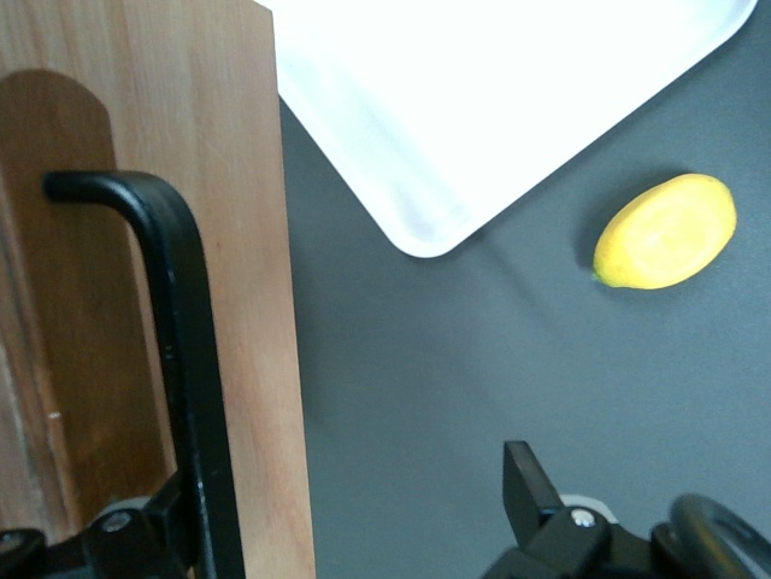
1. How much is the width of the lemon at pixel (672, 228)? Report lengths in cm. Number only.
5.6
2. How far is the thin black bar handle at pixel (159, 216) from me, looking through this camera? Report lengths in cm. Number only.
9.9
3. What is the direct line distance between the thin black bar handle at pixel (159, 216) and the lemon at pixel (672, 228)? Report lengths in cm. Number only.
27.5
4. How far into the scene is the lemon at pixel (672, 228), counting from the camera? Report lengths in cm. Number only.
27.0
